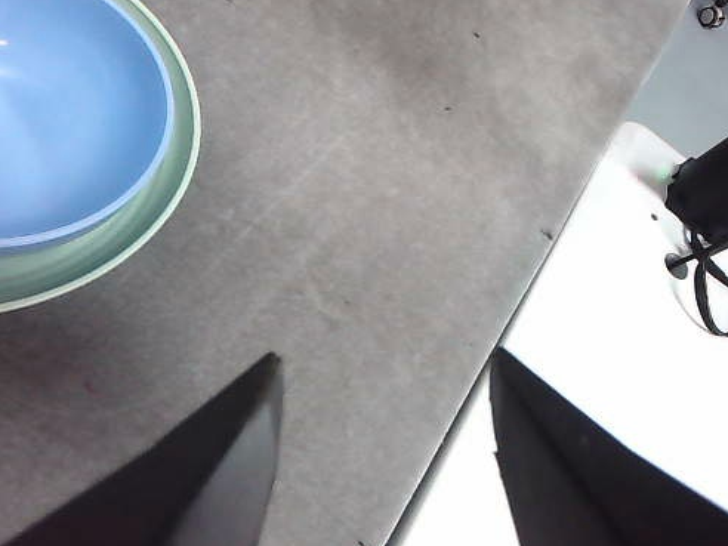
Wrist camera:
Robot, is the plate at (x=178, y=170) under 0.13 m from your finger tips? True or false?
false
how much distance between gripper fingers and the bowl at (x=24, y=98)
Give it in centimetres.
The bowl at (x=24, y=98) is 27 cm away.
